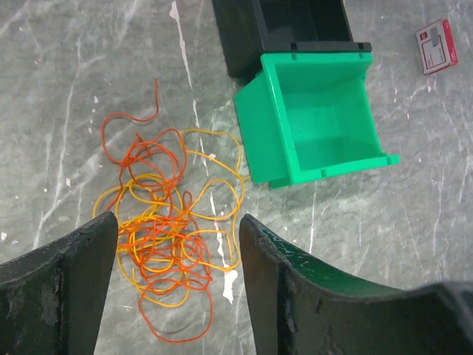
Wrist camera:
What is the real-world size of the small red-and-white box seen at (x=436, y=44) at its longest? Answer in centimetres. approximately 7 cm
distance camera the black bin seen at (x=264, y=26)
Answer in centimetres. approximately 29 cm
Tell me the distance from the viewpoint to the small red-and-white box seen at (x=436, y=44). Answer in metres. approximately 0.47 m
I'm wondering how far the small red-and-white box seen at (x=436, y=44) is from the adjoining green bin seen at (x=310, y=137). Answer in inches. approximately 11 in
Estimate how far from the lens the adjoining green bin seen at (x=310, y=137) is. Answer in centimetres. approximately 39 cm
